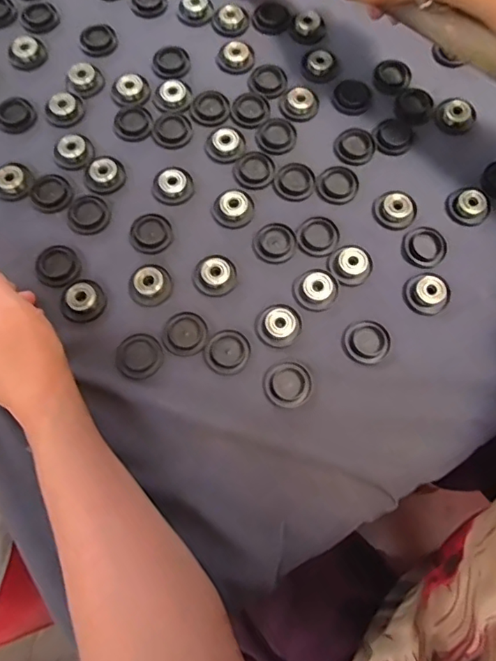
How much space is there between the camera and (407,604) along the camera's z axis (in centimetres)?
35.2

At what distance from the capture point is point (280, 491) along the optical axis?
0.353 meters

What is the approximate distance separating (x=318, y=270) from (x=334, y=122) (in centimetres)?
14.1

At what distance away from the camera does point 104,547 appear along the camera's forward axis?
11.91 inches

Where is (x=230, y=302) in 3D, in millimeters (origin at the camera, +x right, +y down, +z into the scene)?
(-13, -22, 397)

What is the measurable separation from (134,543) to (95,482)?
4.3cm

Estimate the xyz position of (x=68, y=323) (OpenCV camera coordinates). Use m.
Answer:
(-0.134, -0.005, 0.390)

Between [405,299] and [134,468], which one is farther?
[405,299]

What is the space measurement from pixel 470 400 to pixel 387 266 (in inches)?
4.56

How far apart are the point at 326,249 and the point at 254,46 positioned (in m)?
0.211

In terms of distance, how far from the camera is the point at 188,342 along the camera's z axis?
0.384 metres

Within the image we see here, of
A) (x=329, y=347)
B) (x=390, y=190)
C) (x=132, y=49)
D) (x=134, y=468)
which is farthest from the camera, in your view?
(x=132, y=49)

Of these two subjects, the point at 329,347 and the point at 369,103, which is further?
the point at 369,103

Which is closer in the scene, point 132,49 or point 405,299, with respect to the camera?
point 405,299

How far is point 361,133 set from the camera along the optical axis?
1.435 feet

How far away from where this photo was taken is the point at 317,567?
1.370 ft

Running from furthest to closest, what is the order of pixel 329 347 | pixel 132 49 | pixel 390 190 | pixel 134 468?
pixel 132 49 → pixel 390 190 → pixel 329 347 → pixel 134 468

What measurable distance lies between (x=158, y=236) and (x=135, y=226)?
0.019 metres

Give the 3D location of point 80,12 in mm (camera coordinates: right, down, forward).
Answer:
(-153, -290, 478)

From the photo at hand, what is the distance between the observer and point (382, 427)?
1.216ft

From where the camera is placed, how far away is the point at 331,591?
0.411 m

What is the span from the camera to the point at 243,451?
356 millimetres

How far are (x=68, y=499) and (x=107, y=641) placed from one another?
0.079 meters
